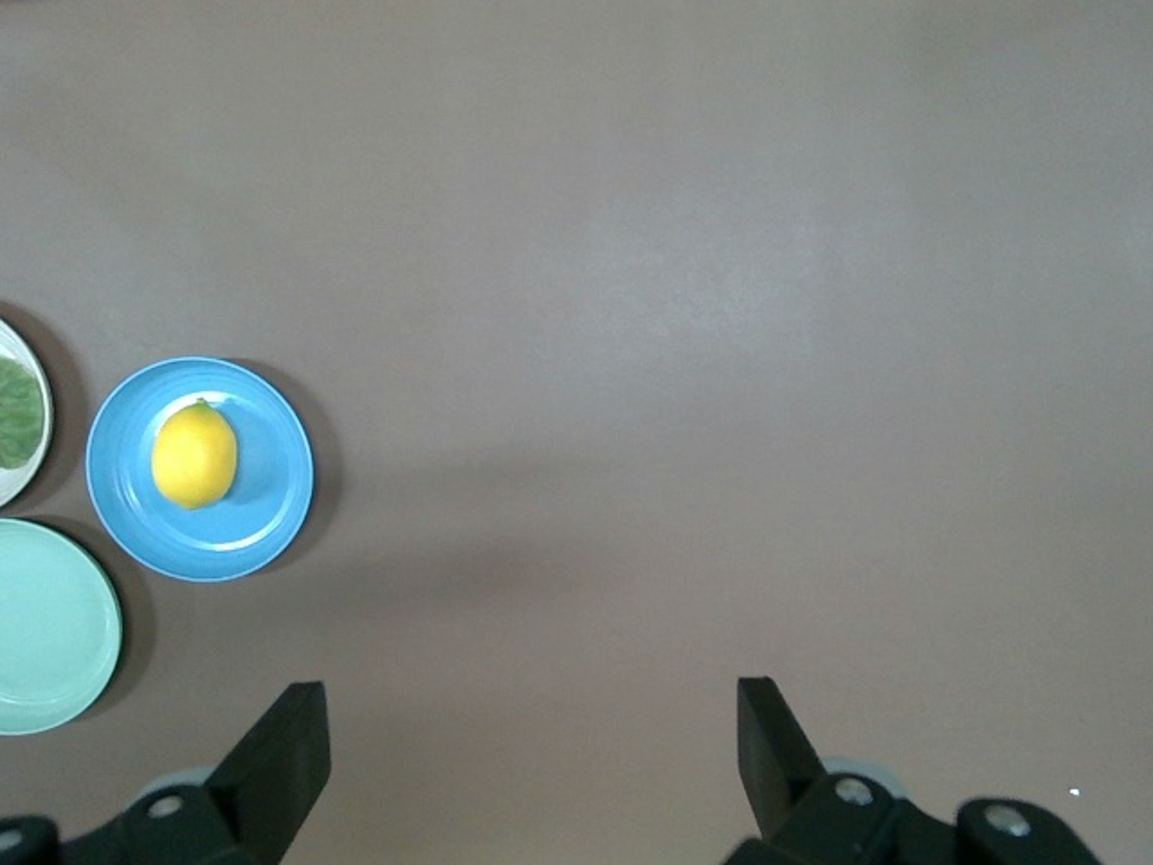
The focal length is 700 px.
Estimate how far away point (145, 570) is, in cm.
64.1
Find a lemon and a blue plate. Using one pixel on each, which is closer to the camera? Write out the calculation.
Lemon: at (193, 451), depth ~ 56.2 cm
Blue plate: at (218, 541), depth ~ 62.6 cm
Comparison: 56.2 < 62.6
Closer to the camera: lemon
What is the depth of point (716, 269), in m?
0.607
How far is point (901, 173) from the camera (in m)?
0.597
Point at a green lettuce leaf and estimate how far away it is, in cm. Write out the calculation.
Location: (22, 404)
Opposite edges: (22, 366), (22, 465)
Size in pixels = 465 - 366 = 99 px
Actual size ~ 8.8 cm
Depth = focal length * actual size / size in pixels = 700 * 8.8 / 99 = 62.2 cm
